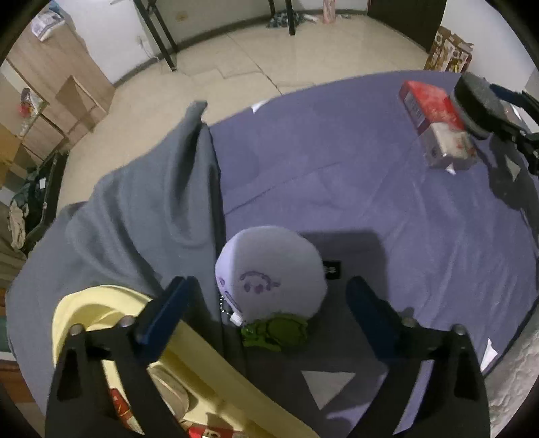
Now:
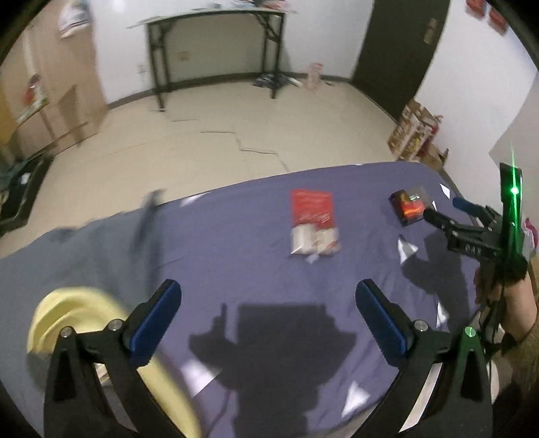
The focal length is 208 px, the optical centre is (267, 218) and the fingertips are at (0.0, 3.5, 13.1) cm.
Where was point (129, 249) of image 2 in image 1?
[169, 192]
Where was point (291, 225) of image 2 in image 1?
[416, 127]
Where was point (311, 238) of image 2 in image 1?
[451, 139]
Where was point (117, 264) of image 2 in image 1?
[149, 231]
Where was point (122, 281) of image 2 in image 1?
[164, 251]
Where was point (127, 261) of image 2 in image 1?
[168, 216]
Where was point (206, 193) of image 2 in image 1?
[273, 99]
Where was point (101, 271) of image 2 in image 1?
[127, 246]
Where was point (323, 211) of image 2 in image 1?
[446, 109]
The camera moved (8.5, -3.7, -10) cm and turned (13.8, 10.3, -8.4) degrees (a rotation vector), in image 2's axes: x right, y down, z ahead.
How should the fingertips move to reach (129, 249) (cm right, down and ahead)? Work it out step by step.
In image 1: (169, 192)
Lens distortion: too large to triangulate
Depth by eye: about 22.2 cm
Right of the camera: about -17.6 cm
Down from the camera: about 4.0 cm
From the fingertips = (right, down, depth) - fingertips = (-17.6, 4.0, 22.2) - (0.0, 3.5, 13.1) = (-17.6, 0.5, 9.1) cm
Between the fingers? no
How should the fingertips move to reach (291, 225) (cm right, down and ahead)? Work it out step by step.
In image 1: (416, 127)
Lens distortion: too large to triangulate
Depth by eye: about 27.8 cm
Right of the camera = (x - centre x) * depth / focal length = (291 - 267) * 27.8 / 208 = 3.2 cm
Down from the camera = (y - centre y) * depth / focal length = (225 - 218) * 27.8 / 208 = 0.9 cm
From the fingertips = (right, down, depth) - fingertips = (3.2, 0.9, 27.8) - (0.0, 3.5, 13.1) = (3.2, -2.6, 14.7) cm
Between the fingers? no
